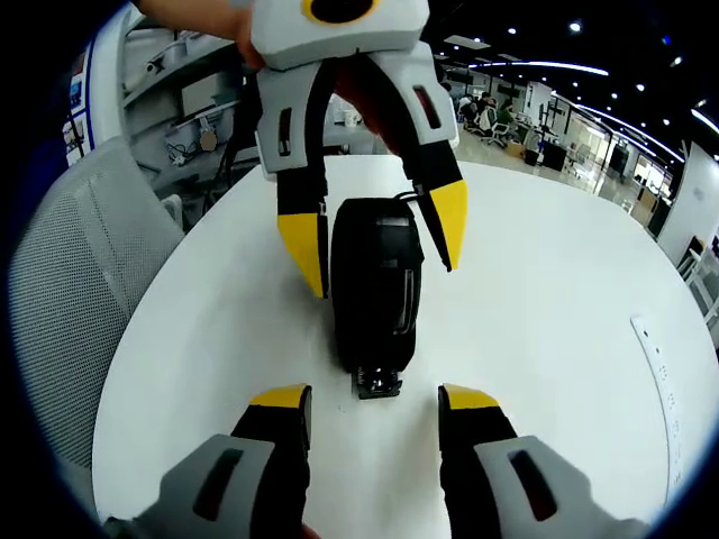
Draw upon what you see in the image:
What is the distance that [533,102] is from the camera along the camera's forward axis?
135.30 inches

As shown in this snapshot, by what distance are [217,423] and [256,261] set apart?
156 mm

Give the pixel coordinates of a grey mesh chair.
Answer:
(67, 327)

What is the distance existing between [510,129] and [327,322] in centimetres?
572.3

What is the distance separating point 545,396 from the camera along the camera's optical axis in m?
0.119

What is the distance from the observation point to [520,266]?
0.706ft

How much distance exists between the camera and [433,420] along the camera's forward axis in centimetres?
11.9

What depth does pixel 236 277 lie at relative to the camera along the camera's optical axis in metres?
0.202

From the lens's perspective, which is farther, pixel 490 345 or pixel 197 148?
pixel 197 148

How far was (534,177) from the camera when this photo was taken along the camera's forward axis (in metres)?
0.446

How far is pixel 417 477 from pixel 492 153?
470.4cm

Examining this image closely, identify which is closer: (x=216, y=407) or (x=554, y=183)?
(x=216, y=407)

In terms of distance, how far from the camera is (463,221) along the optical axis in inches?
4.44

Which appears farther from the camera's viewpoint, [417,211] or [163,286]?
[417,211]

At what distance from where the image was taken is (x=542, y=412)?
11.1cm

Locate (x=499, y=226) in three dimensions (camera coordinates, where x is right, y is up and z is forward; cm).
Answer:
(16.7, 6.4, 26.9)

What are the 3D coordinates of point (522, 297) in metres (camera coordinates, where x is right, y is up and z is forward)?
(0.141, -0.019, 0.186)

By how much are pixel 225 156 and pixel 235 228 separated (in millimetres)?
934

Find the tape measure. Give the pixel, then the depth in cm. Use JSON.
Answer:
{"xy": [378, 276], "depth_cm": 10.7}
